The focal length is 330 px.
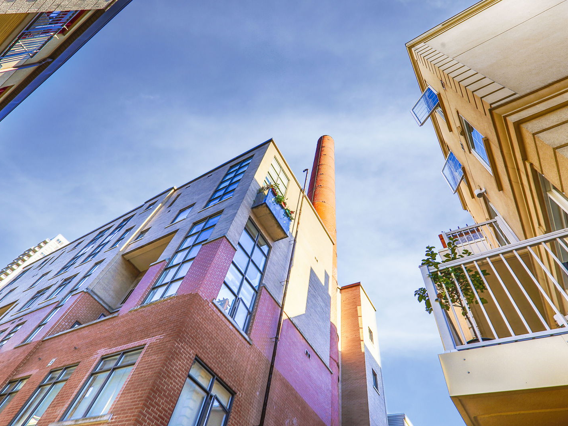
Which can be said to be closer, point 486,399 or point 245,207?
point 486,399

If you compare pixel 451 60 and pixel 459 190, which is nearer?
pixel 451 60

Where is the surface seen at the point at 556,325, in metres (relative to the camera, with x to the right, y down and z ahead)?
(6.48, 2.70, 7.99)

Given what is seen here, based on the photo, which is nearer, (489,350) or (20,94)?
(489,350)

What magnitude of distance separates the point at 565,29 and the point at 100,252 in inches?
845

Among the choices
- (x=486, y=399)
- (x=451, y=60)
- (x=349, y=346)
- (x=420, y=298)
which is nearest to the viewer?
(x=486, y=399)

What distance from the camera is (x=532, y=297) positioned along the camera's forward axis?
8.45 m

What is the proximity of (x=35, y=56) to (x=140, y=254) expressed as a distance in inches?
369

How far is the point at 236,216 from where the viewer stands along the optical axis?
1279cm

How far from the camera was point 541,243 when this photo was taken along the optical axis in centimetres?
510

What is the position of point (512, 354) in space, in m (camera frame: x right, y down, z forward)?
(2.83, 1.76, 4.14)

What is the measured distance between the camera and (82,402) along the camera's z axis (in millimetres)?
8446

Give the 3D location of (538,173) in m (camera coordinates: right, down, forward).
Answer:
(4.34, -0.67, 5.72)

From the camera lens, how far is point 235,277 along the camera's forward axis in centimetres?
1174

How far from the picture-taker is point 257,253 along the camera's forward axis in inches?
544

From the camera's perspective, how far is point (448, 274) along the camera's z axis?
19.5 ft

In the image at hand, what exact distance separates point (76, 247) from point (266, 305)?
1963cm

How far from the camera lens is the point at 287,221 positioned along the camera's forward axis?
15272 mm

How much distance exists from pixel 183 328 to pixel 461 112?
967cm

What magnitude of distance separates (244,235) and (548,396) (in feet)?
34.8

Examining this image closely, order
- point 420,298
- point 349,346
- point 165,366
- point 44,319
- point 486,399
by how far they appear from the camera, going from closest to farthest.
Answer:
point 486,399, point 420,298, point 165,366, point 44,319, point 349,346

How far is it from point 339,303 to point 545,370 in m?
22.7

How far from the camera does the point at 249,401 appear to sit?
9.80 m
